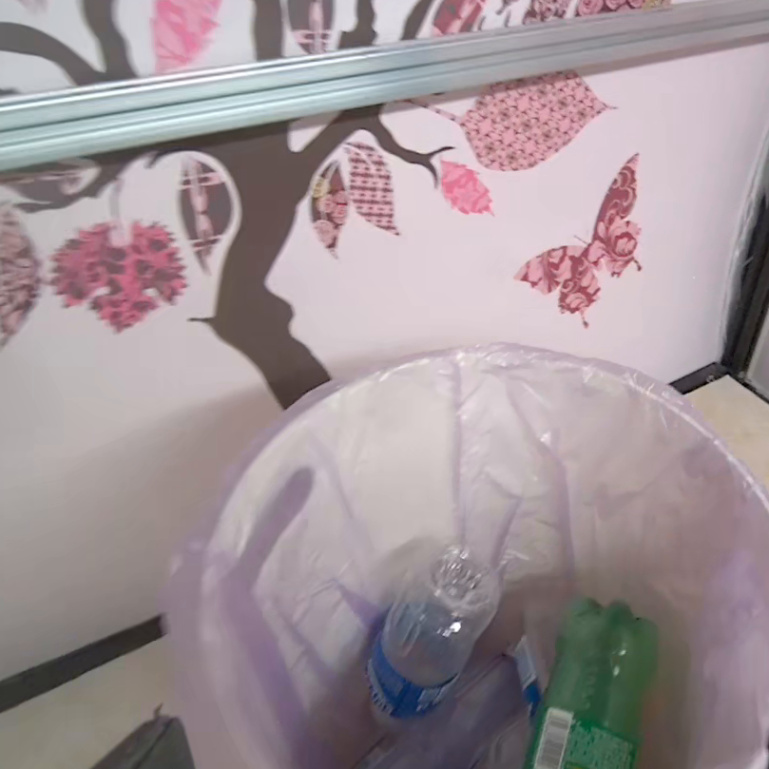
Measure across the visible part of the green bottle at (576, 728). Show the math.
Physical size ≈ 6.4 cm
Edge pixels: (537, 721), (639, 741)
Size in the image = √((639 - 537)² + (741 - 721)²) = 104 px
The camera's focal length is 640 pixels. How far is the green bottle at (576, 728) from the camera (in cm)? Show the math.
Depth = focal length × physical size / size in the image = 640 × 6.4 / 104 = 39.4 cm
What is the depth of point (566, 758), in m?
0.390
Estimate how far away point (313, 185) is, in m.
0.492
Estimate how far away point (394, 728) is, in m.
0.476
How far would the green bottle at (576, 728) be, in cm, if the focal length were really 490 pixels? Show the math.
Depth = focal length × physical size / size in the image = 490 × 6.4 / 104 = 30.2 cm
